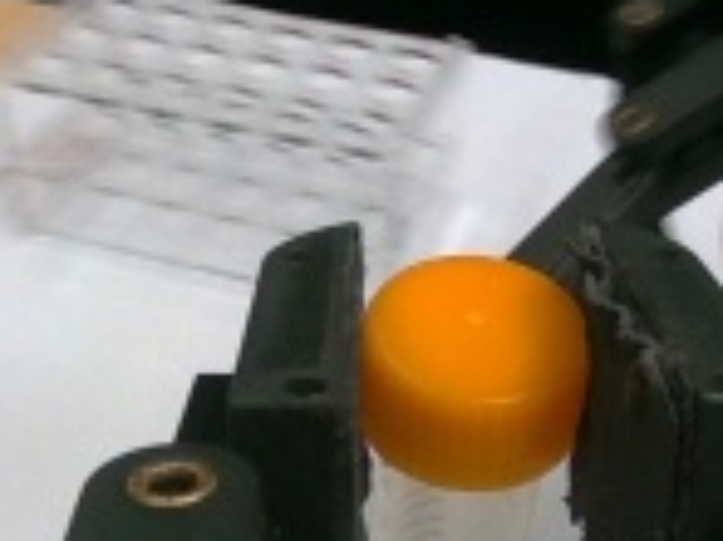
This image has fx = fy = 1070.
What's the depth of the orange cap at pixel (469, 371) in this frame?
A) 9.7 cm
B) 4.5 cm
A

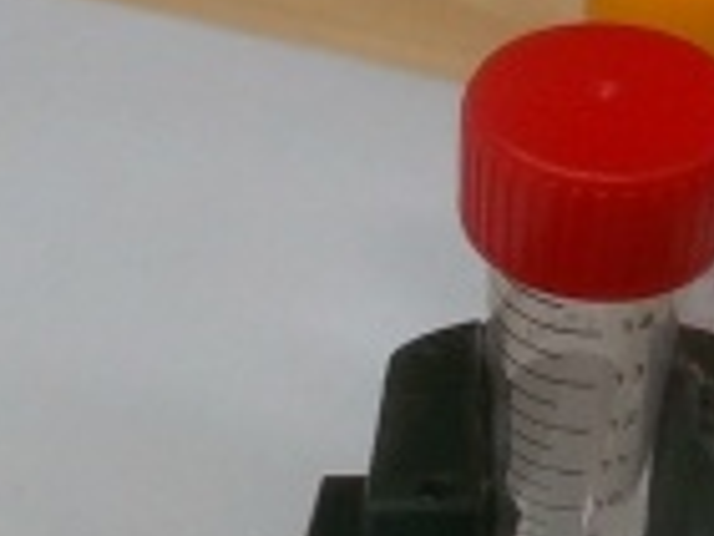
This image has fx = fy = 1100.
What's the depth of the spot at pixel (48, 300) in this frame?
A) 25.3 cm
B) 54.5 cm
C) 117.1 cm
A

